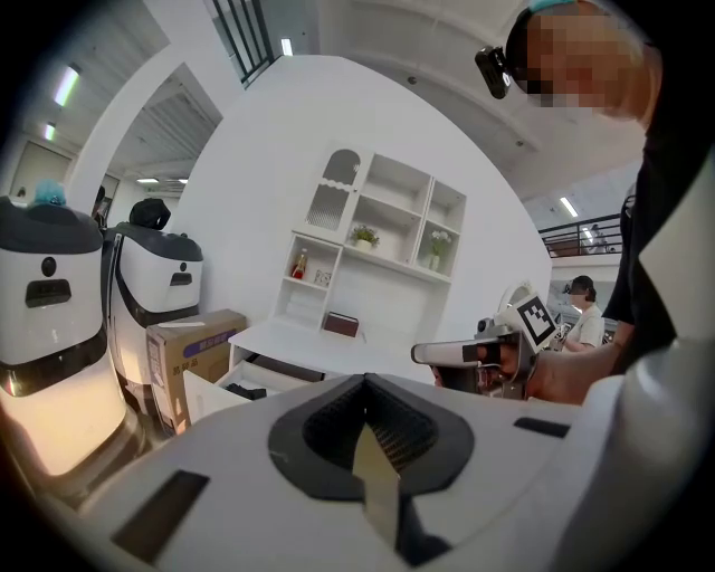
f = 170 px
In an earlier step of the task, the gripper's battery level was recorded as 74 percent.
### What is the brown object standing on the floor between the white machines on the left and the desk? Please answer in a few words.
A cardboard box

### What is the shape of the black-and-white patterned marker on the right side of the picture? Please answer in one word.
Square

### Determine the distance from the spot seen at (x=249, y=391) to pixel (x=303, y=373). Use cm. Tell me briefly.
About 35.7 centimeters apart.

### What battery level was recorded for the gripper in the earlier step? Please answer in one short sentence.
The recorded battery level was 74 percent.

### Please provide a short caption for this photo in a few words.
Gripper view of a white desk and shelves

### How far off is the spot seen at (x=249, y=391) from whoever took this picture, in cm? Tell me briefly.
About 45.4 centimeters.

